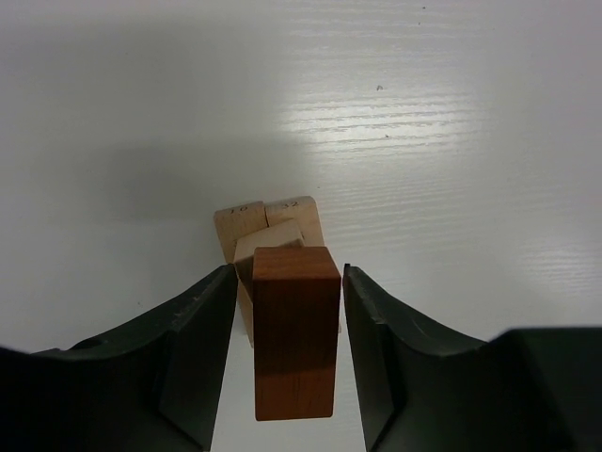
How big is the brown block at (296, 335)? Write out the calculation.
Physical span ≈ 6.3 cm
Edges: (296, 249), (296, 418)
Apparent span = 418 - 249 = 169 px
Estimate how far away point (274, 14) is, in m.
0.16
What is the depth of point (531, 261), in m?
0.22
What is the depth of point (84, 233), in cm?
18.1
